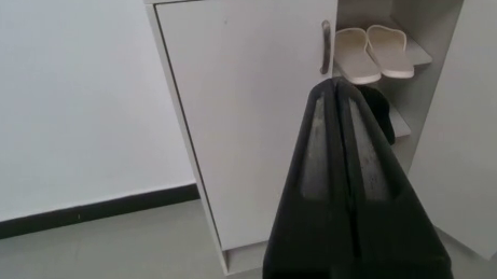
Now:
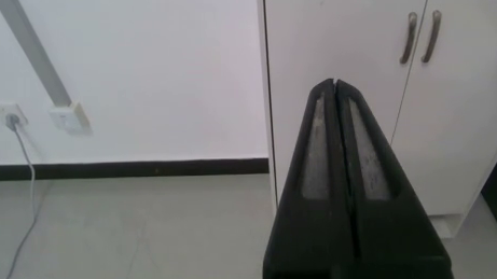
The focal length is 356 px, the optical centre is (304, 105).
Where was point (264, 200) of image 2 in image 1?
[205, 228]
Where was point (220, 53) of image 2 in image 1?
[130, 79]
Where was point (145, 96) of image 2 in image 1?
[47, 138]
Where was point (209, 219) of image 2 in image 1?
[146, 260]
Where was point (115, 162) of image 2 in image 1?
[24, 215]
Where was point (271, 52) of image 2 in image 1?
[177, 79]
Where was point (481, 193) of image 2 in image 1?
hidden
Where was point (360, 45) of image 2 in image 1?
[276, 60]
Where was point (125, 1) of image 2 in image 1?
[1, 34]
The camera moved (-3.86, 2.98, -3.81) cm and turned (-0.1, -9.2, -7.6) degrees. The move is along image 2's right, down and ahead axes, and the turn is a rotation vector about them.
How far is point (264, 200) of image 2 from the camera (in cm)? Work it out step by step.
Match in image 1: (205, 228)
Lens distortion: small
Corrected for the turn = (205, 228) rotated by (0.1, 9.2, 7.6) degrees = (250, 213)
Shift in x = 250 - 264 = -14 px
Pixels from centre = 250 - 304 = -54 px
Depth = (focal length * move right - pixels from centre * move ahead) / shift = (356 * (-3.86) - (-54) * (-3.81)) / (-14) = (-1374.16 - 205.74) / (-14) = -1579.9 / (-14) = 112.9 cm
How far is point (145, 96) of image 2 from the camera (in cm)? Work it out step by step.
Match in image 1: (47, 138)
Lens distortion: small
Corrected for the turn = (47, 138) rotated by (0.1, 9.2, 7.6) degrees = (124, 107)
Shift in x = 124 - 145 = -21 px
Pixels from centre = 124 - 304 = -180 px
Depth = (focal length * move right - pixels from centre * move ahead) / shift = (356 * (-3.86) - (-180) * (-3.81)) / (-21) = (-1374.16 - 685.8) / (-21) = -2059.96 / (-21) = 98.1 cm
